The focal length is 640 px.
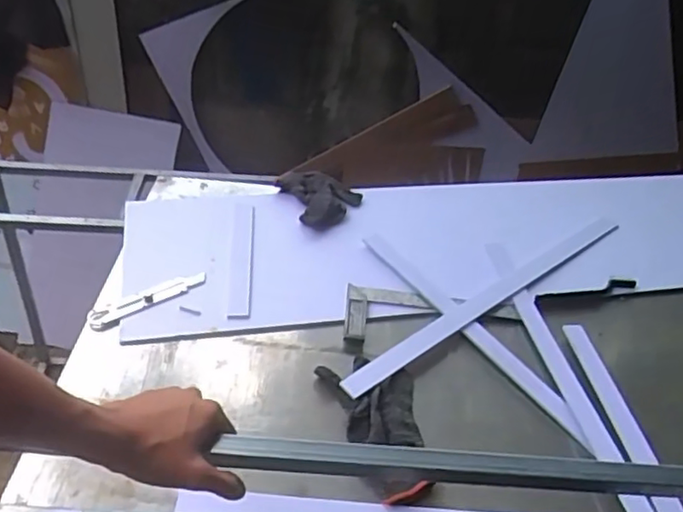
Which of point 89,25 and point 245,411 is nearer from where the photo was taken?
point 245,411

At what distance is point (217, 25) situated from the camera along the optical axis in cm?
146.8

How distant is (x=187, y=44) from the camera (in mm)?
1515

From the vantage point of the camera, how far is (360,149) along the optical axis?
5.484ft

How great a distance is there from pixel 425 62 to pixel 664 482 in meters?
1.165

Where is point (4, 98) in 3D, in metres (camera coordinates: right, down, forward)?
(-0.828, -0.388, 1.564)

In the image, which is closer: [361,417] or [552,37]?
[361,417]

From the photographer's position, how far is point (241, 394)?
0.732 metres

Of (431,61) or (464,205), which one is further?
(431,61)

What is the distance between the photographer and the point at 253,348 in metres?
0.783

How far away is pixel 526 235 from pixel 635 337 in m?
0.215

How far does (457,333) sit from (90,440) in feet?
1.642

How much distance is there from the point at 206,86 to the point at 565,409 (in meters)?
1.246

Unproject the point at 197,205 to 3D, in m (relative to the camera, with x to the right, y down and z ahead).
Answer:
(-0.224, -0.078, 0.988)

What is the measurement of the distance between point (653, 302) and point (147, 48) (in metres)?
1.249

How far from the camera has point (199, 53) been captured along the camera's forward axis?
1557 mm

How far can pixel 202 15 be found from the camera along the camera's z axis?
4.795 feet

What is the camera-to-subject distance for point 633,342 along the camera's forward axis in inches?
32.64

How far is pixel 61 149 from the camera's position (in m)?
1.642

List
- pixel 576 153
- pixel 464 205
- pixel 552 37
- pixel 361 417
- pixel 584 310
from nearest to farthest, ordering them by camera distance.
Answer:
pixel 361 417, pixel 584 310, pixel 464 205, pixel 552 37, pixel 576 153

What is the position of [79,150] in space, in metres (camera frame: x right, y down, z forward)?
(-0.677, -0.273, 1.644)

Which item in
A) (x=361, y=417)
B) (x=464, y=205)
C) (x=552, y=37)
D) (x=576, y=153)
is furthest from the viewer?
(x=576, y=153)

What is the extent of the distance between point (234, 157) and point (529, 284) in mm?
1169
